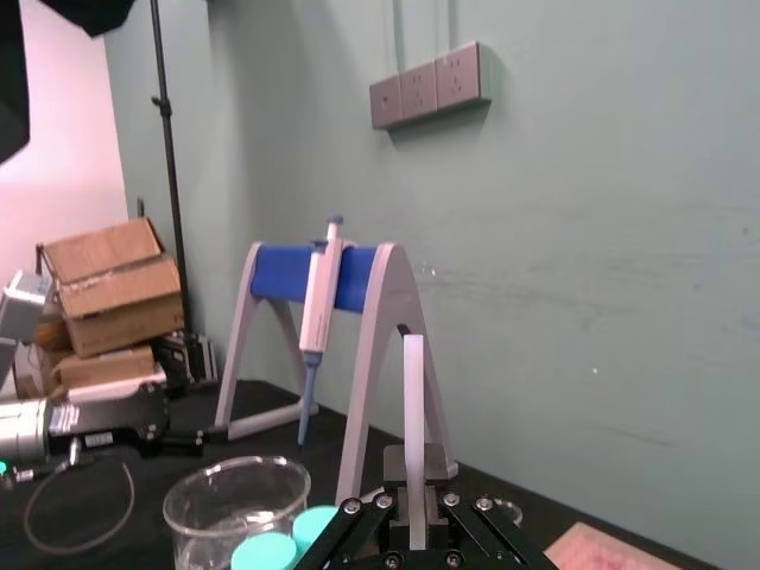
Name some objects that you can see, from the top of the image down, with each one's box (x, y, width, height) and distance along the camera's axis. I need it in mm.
1. black light stand: [151, 0, 65, 392], 1694 mm
2. wall power socket: [369, 42, 123, 87], 763 mm
3. cardboard box: [43, 218, 141, 139], 1673 mm
4. cardboard box: [53, 346, 101, 44], 1577 mm
5. cardboard box: [66, 363, 100, 41], 1583 mm
6. clear glass beaker: [163, 457, 148, 113], 336 mm
7. clear glass beaker: [494, 498, 30, 29], 391 mm
8. turquoise cap: [293, 506, 44, 51], 262 mm

